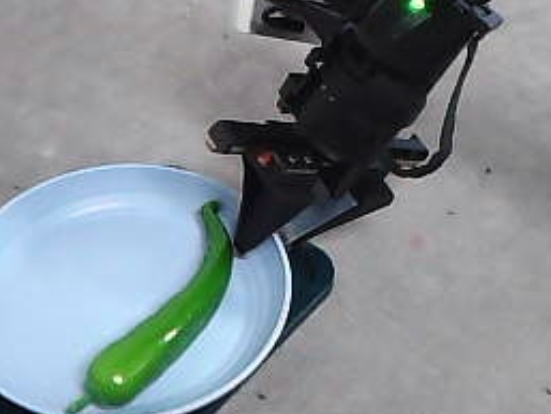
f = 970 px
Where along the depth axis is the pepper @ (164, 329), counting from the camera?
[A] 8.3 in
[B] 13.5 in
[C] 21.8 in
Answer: C
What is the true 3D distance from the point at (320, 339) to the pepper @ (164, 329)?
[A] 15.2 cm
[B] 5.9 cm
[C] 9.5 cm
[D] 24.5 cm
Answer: C
